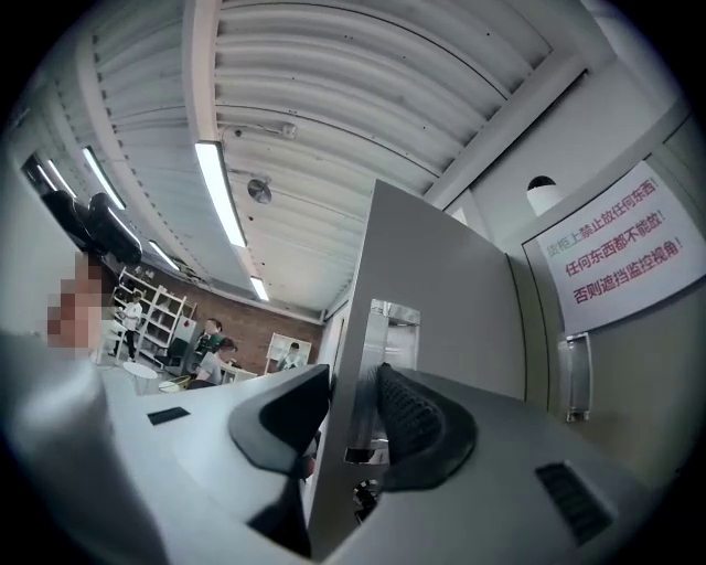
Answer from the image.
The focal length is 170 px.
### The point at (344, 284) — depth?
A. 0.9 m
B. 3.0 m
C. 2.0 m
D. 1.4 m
B

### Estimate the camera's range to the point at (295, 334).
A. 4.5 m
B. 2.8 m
A

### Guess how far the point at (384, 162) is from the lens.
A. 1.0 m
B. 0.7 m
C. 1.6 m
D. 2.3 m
A

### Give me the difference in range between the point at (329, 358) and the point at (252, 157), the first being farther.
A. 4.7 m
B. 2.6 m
B

